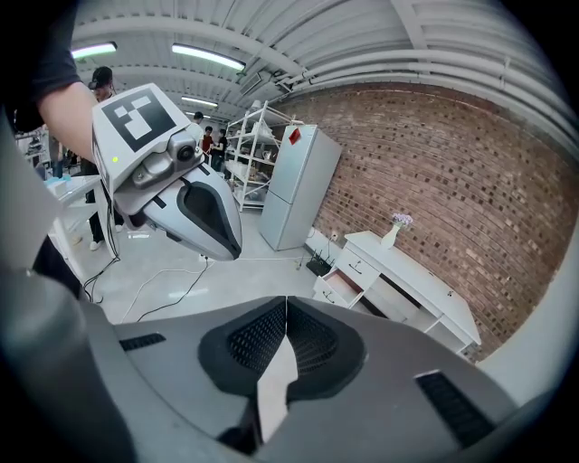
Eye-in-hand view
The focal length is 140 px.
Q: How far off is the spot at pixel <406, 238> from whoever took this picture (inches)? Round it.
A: ~43 inches
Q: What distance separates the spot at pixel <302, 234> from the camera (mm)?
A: ~1969 millimeters
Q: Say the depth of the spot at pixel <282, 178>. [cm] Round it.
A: ~157 centimeters
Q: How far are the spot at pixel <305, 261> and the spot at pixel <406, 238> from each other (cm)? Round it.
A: ~123 centimeters
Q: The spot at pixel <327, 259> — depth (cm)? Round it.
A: ~181 centimeters
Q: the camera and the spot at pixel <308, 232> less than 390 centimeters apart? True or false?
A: True
